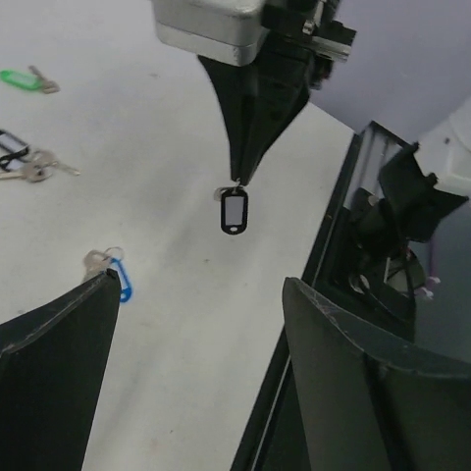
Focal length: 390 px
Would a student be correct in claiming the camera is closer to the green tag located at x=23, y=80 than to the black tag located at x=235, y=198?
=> no
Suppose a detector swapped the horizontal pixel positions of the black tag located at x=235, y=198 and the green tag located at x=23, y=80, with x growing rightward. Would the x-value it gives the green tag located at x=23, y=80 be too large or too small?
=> too large
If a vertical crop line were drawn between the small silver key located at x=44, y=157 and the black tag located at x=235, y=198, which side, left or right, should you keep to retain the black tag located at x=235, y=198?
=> right
